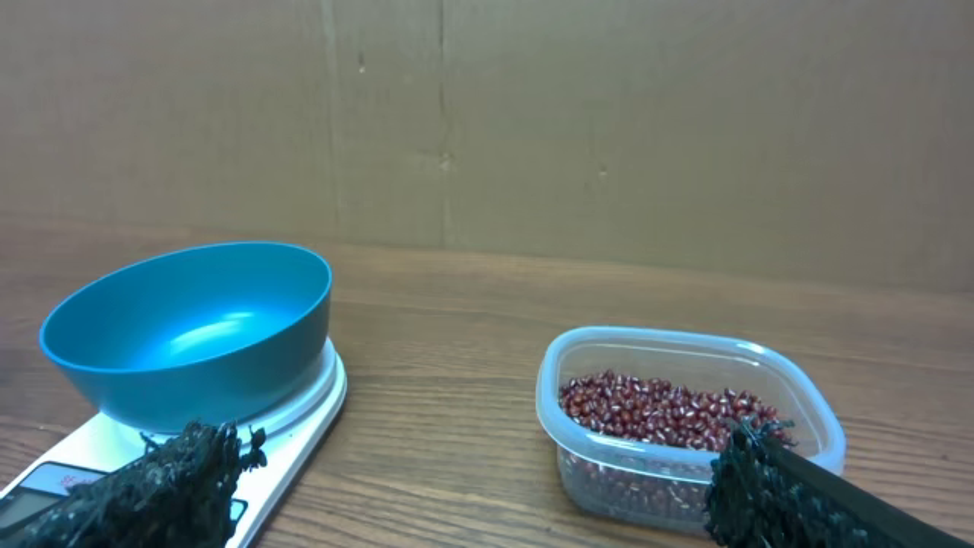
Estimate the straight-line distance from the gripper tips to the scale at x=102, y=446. Approximately 12.9 in.
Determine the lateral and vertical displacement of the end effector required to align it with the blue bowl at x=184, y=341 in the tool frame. It's 9.1 in left and 5.3 in down in the gripper's frame.
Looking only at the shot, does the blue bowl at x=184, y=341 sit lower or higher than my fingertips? In the shot, the blue bowl at x=184, y=341 appears higher than the fingertips.
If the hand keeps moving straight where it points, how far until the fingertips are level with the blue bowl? The blue bowl is 9.7 in ahead.
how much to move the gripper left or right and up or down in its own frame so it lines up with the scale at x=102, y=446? In the end effector's frame, pointing the fingers straight at the scale at x=102, y=446 calls for a shift of 9.4 in left and 6.2 in down.
